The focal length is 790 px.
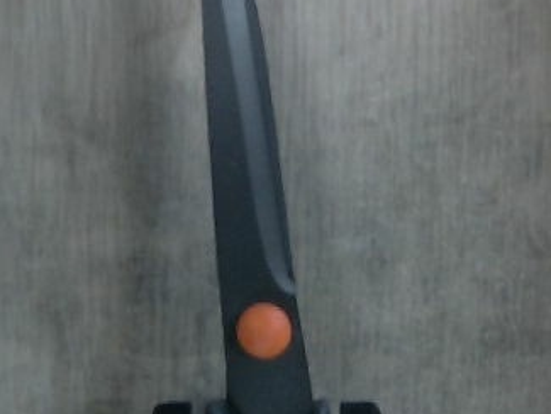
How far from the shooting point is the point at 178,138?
0.524 feet

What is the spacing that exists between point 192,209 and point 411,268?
0.051 metres

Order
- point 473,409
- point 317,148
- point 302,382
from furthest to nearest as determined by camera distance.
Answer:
point 473,409 > point 317,148 > point 302,382

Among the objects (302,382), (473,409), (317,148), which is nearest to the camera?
(302,382)

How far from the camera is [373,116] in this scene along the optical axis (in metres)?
0.169

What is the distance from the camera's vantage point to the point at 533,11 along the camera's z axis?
0.566 ft

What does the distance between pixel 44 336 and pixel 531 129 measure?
4.48 inches

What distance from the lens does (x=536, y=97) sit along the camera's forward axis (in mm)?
177

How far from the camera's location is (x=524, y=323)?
0.611ft

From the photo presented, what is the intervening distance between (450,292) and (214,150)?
0.228 feet

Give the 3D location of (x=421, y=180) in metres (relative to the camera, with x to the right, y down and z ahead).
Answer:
(0.031, -0.006, 0.174)

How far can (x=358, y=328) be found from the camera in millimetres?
178

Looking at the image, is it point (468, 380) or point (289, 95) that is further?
point (468, 380)

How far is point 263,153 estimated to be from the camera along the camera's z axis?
5.56 inches

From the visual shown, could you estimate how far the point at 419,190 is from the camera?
0.573 feet

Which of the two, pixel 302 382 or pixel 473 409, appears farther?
pixel 473 409

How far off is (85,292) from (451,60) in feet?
0.300

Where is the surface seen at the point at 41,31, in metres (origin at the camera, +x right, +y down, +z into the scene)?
(-0.046, -0.034, 0.149)

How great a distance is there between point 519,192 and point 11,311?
113mm

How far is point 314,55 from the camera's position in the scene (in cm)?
16.3

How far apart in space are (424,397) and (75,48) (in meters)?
0.109

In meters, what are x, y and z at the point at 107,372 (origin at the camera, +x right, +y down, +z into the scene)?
(-0.035, 0.035, 0.166)
